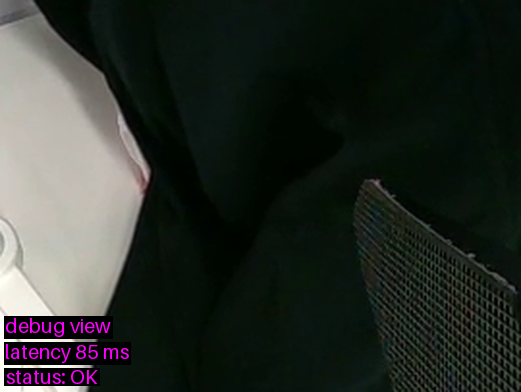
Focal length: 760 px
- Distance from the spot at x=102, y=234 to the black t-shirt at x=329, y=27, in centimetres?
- I get 32.0 centimetres.
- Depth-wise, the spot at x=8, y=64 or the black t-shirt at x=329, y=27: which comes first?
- The black t-shirt at x=329, y=27 is closer to the camera.
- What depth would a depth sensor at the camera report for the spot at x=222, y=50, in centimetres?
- Close to 36.3 centimetres.
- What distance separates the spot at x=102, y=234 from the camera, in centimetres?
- 57.6 centimetres from the camera.
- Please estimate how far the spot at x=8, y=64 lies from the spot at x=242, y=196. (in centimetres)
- Somewhere around 32.1 centimetres.
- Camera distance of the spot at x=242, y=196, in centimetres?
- The camera is 43.0 centimetres from the spot at x=242, y=196.
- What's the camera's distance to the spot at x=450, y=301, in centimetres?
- Its depth is about 11.1 centimetres.
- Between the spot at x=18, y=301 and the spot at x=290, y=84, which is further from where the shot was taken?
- The spot at x=18, y=301 is the more distant one.
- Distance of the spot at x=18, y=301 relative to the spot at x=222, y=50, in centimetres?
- I'd say 26.4 centimetres.
